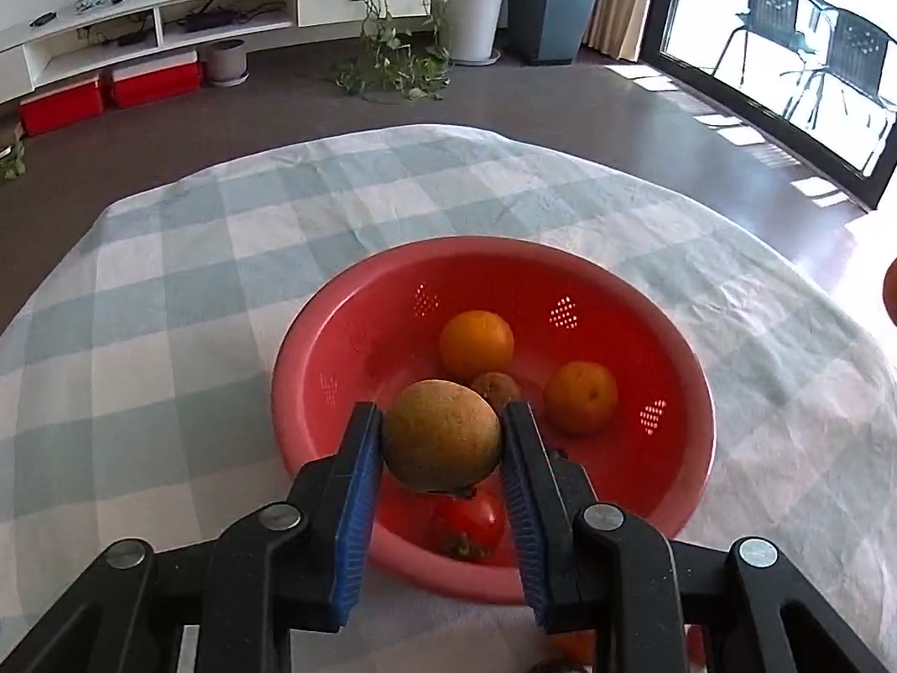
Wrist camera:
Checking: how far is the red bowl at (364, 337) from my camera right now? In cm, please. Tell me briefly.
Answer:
The red bowl at (364, 337) has a depth from the camera of 26.7 centimeters.
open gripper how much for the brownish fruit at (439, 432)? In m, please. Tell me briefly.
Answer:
The brownish fruit at (439, 432) is roughly 0.026 meters across.
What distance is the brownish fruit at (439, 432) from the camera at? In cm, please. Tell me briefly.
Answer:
In camera coordinates, the brownish fruit at (439, 432) has a depth of 10.6 centimeters.
